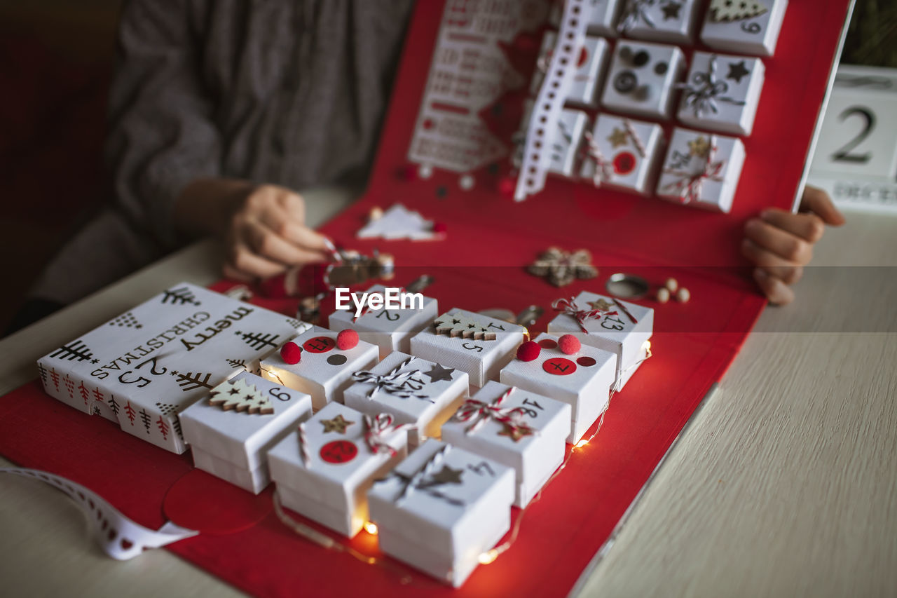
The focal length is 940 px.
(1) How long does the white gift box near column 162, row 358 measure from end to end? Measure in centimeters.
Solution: 14.6 cm.
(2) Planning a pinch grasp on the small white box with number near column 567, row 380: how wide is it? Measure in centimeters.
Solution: 5.5 cm.
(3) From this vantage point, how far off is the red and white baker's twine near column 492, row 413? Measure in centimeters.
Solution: 45.9 cm.
